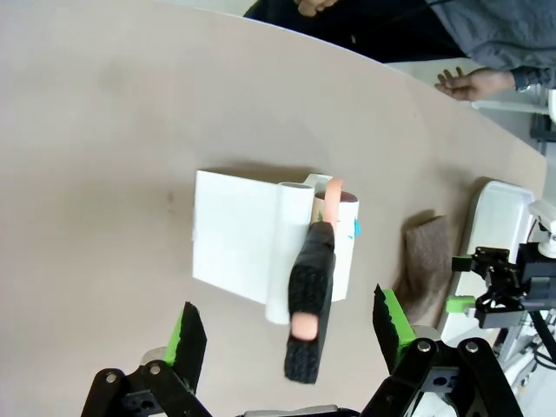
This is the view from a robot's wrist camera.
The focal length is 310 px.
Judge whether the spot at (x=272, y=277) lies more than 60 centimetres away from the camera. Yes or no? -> no
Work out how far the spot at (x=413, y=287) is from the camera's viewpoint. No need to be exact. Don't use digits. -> forty-two centimetres
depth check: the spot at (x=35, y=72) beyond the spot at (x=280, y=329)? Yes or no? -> no
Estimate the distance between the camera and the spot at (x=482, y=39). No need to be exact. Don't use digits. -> thirty-two centimetres
